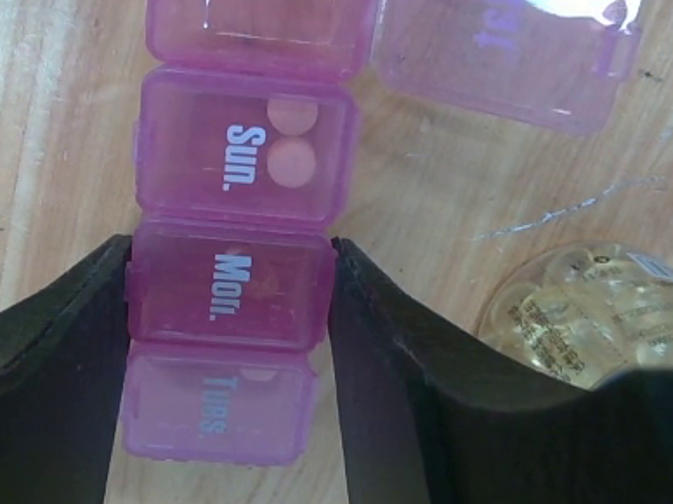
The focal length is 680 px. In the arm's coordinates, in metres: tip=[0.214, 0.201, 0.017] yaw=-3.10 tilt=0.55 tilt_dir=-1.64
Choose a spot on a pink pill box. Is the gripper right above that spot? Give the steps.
Pink pill box: pixel (198, 404)
Where the gripper would land: (231, 255)
Error right in the image ≈ -0.008 m
Error up in the image ≈ -0.024 m
Image right, in the arm's axes = (cos(yaw), sin(yaw)) = (cos(-3.10), sin(-3.10)) = (-0.999, -0.042)
Image up, in the arm's axes = (-sin(yaw), cos(yaw)) = (0.042, -0.999)
Move = error right × image right + error up × image up = -0.008 × (-0.999, -0.042) + (-0.024) × (0.042, -0.999) = (0.007, 0.024) m
Target = tip + move = (0.214, 0.201) + (0.007, 0.024) = (0.221, 0.225) m
Distance to move = √(0.007² + 0.024²) = 0.025 m
Lined up (within 0.02 m)? 0.025 ≥ 0.02, so no
